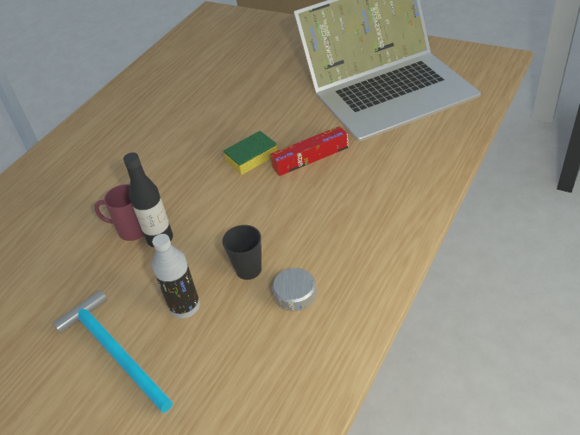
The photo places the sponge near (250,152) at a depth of 150cm.
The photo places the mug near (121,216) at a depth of 133cm.
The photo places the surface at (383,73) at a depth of 172cm.
